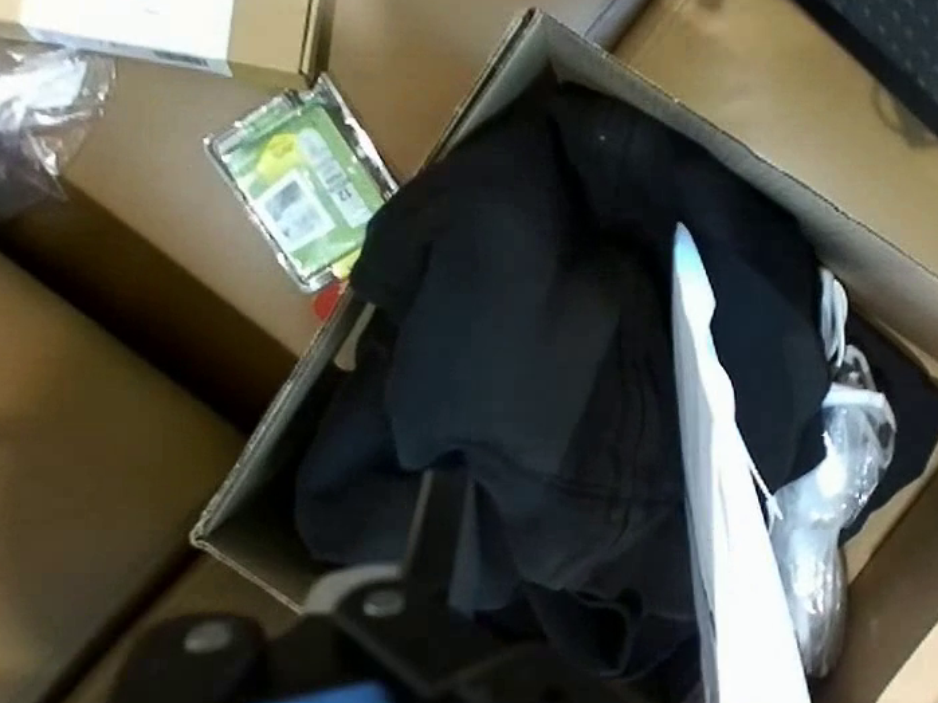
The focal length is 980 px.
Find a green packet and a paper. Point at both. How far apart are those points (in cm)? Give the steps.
Green packet: at (302, 184), depth ≈ 67.6 cm
Paper: at (738, 573), depth ≈ 36.8 cm
Gap across the image ≈ 32.7 cm
Depth gap = 67.6 - 36.8 = 30.8 cm
Total distance = sqrt(gap across the image^2 + depth gap^2) = sqrt(32.7^2 + 30.8^2) = 44.9 cm
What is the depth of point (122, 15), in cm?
63.6
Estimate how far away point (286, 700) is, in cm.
10.9
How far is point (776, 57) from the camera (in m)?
0.732
